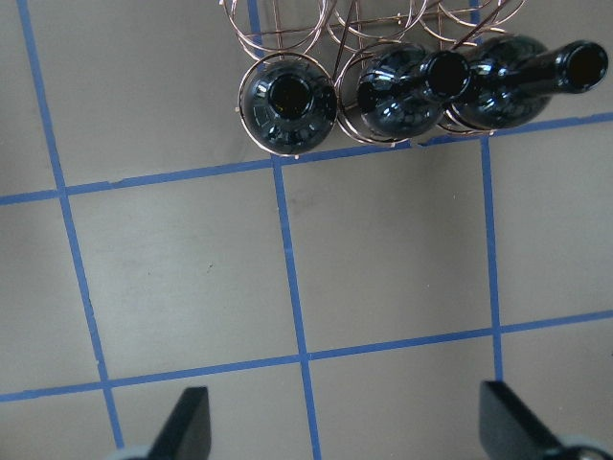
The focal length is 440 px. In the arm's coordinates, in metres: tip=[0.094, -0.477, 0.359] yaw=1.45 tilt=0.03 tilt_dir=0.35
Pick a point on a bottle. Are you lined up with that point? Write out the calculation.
Bottle: at (518, 76)
Going straight down, the gripper lands at: (316, 244)
Gap right in the picture ≈ 0.132 m
Gap up in the picture ≈ 0.143 m
Picture right, in the arm's axes = (cos(yaw), sin(yaw)) = (cos(1.45), sin(1.45)) = (0.121, 0.993)
Picture up, in the arm's axes = (-sin(yaw), cos(yaw)) = (-0.993, 0.121)
Move = gap right · picture right + gap up · picture up = 0.132 · (0.121, 0.993) + 0.143 · (-0.993, 0.121) = (-0.126, 0.148) m
Target = tip + move = (0.094, -0.477) + (-0.126, 0.148) = (-0.032, -0.329) m
Length of the move = √((-0.126)² + 0.148²) = 0.194 m
Lined up (within 0.02 m)? 0.194 ≥ 0.02, so no
